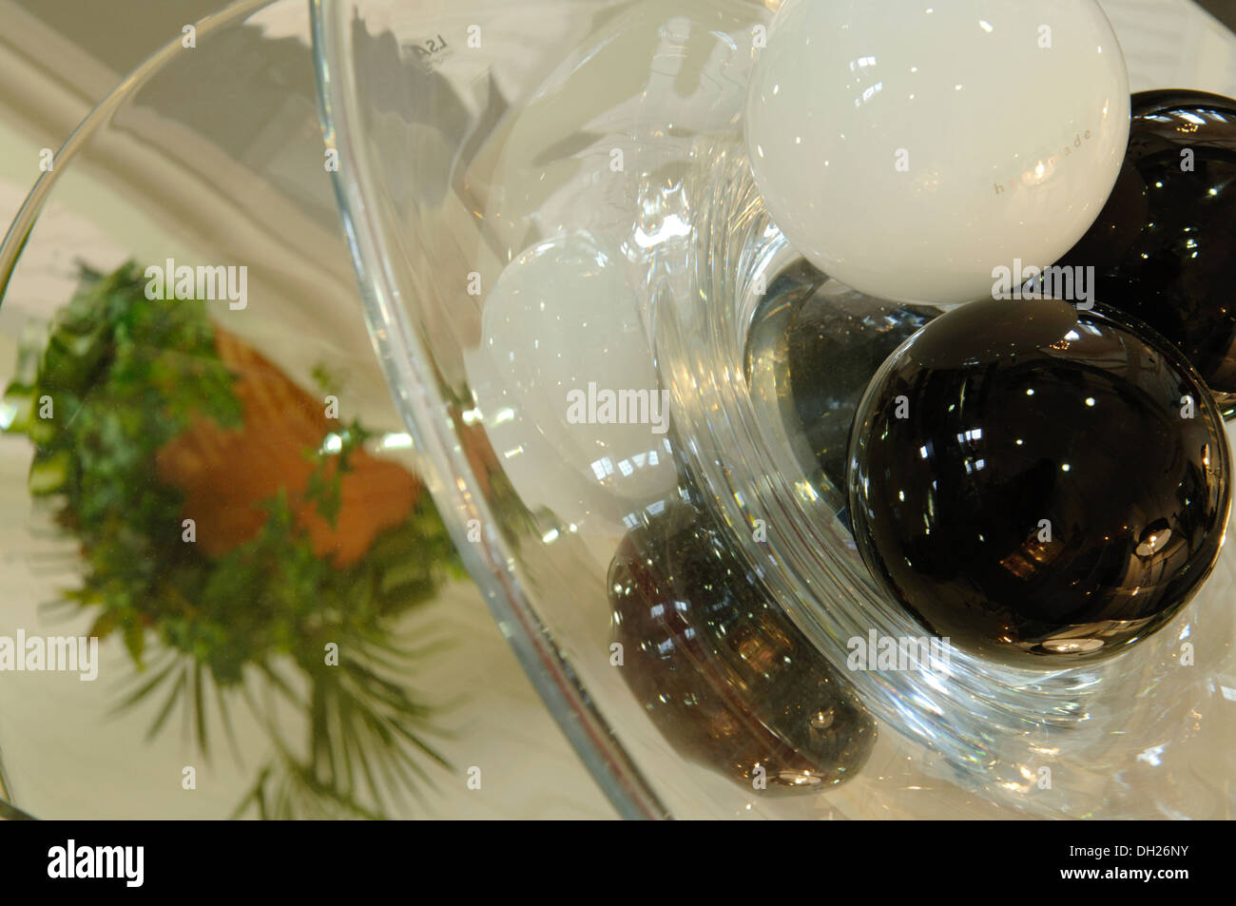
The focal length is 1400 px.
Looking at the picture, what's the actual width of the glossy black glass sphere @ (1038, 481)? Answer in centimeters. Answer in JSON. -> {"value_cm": 8}
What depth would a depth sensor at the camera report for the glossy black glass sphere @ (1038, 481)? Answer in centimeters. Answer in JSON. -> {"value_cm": 29}
